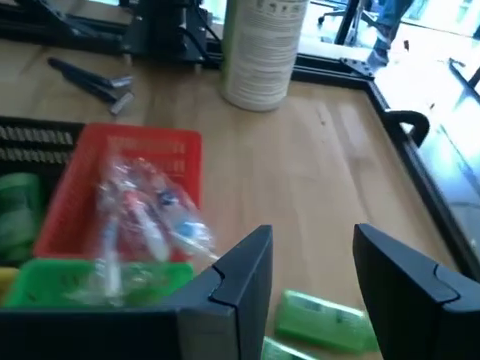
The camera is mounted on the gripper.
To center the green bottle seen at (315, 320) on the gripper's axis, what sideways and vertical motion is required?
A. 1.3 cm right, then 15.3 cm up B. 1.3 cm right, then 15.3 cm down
B

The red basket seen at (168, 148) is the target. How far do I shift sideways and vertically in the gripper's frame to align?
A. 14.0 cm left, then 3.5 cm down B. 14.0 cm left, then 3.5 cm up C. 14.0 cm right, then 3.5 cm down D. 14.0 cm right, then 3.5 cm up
A

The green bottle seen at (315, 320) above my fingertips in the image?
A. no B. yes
A

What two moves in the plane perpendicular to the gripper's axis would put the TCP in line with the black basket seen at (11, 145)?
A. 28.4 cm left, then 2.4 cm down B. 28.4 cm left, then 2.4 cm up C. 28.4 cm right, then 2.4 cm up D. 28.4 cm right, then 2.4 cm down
A

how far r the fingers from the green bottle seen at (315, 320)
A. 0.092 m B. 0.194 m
B

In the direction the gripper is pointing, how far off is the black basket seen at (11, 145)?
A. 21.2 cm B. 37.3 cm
A

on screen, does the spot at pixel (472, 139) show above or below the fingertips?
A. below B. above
B

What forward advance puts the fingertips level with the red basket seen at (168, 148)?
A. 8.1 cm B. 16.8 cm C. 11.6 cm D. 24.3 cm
D

